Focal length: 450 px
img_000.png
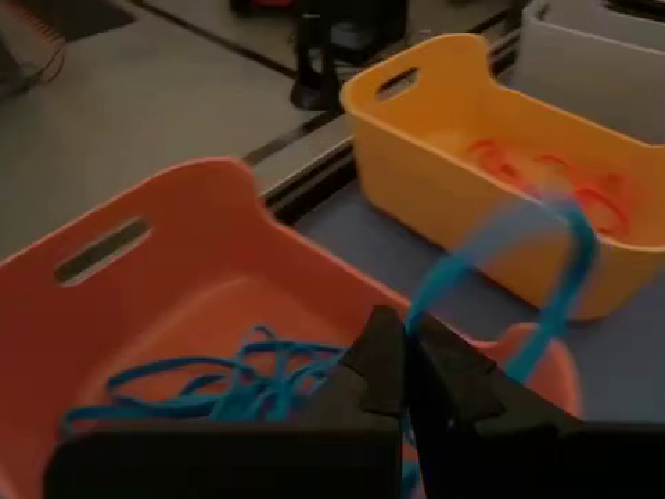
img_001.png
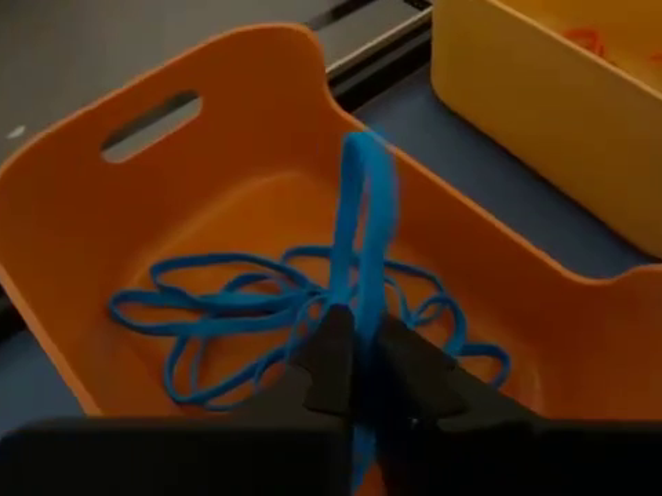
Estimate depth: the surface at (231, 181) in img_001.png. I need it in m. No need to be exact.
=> Close to 0.2m.
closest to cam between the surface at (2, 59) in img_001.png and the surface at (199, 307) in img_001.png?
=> I'd say the surface at (199, 307) in img_001.png.
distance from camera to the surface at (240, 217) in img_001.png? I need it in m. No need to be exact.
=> The depth is 0.2m.
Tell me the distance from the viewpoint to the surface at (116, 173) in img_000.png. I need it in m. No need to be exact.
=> Roughly 1.8m.
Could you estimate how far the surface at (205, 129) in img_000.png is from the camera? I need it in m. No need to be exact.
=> Close to 1.9m.
